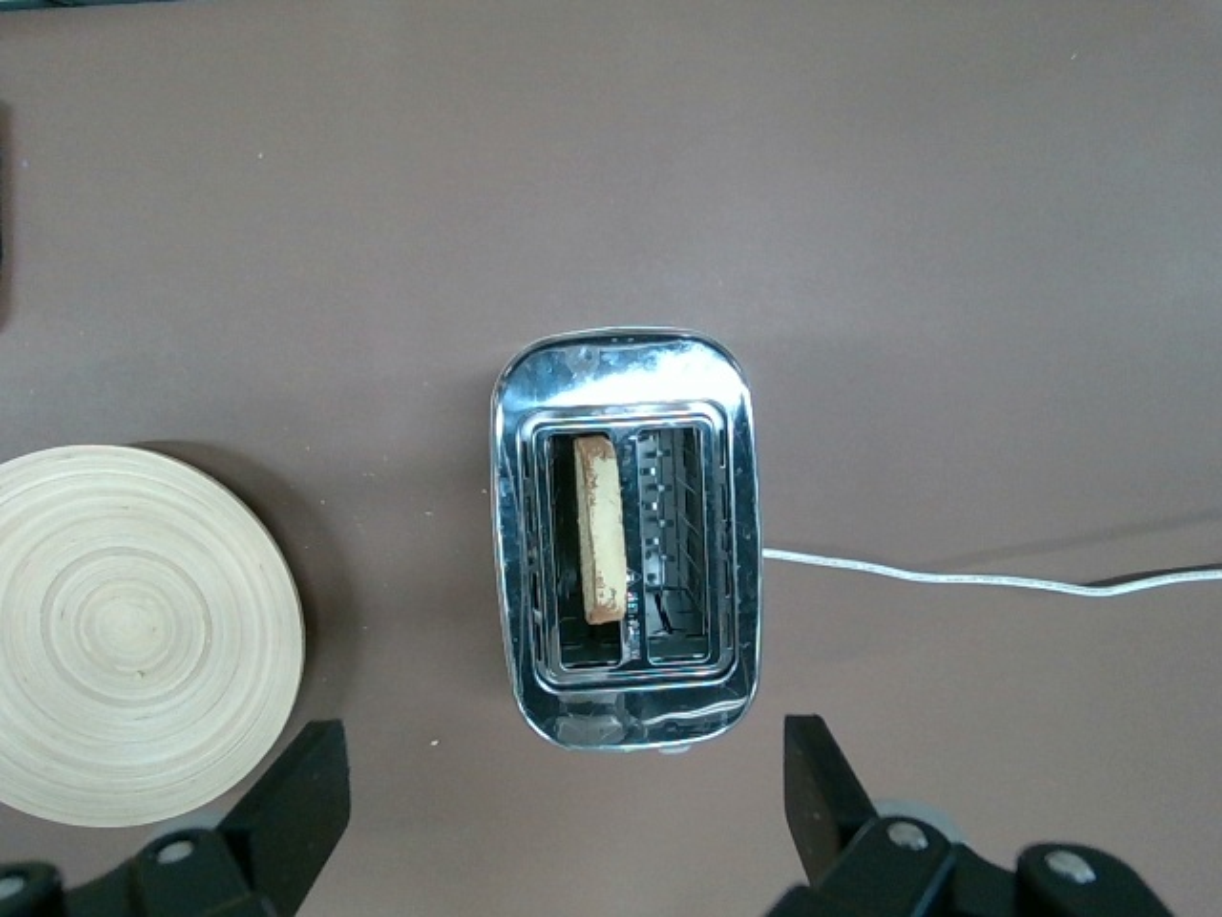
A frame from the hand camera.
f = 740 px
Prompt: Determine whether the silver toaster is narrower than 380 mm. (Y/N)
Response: Y

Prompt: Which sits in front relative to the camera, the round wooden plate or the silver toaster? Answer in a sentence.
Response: The nearer to the camera, of the round wooden plate and the silver toaster, is the silver toaster.

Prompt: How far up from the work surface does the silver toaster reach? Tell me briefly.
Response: The silver toaster rises 215 mm from the work surface.

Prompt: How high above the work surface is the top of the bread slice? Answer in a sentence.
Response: Measured up from the work surface, the highest point of the bread slice is at 217 mm.

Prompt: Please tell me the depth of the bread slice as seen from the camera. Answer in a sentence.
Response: Looking through the camera, the bread slice is about 402 mm away.

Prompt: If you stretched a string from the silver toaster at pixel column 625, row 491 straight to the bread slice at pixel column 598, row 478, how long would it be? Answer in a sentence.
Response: Measured point to point, the silver toaster at pixel column 625, row 491 and the bread slice at pixel column 598, row 478 are 34 mm apart.

